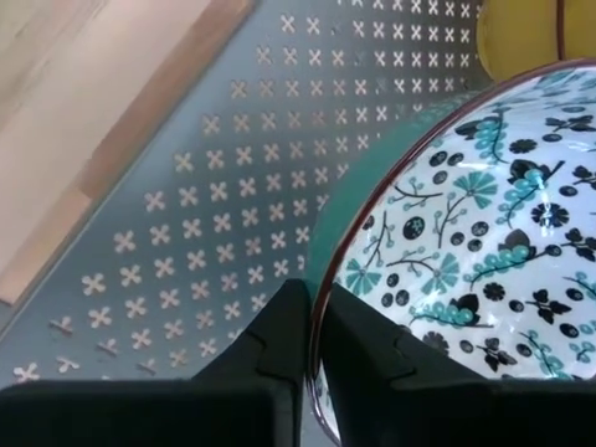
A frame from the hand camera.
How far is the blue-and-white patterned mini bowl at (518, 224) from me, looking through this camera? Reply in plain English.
Measured from the camera, the blue-and-white patterned mini bowl at (518, 224) is 15.8 centimetres away.
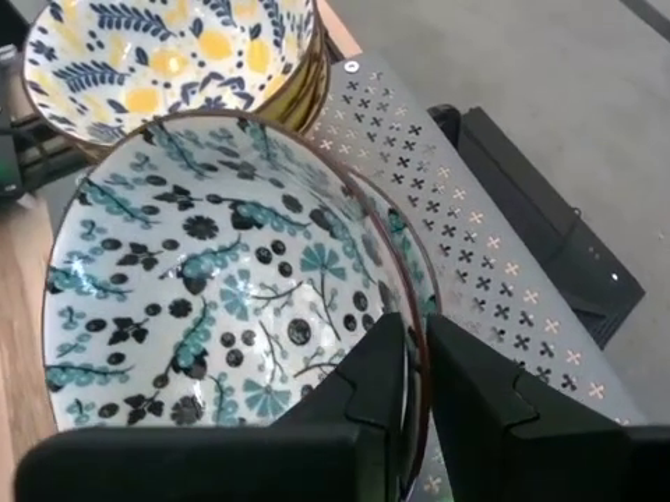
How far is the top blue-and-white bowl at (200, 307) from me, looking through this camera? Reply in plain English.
Measured from the camera, the top blue-and-white bowl at (200, 307) is 15.5 centimetres away.
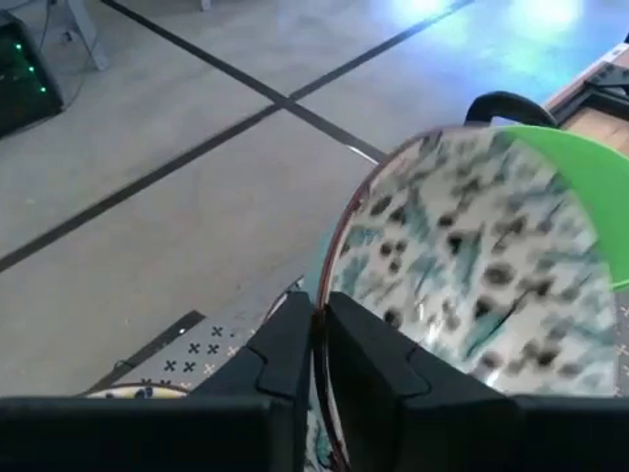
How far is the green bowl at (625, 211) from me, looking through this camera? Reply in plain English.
Measured from the camera, the green bowl at (625, 211) is 24.6 centimetres away.
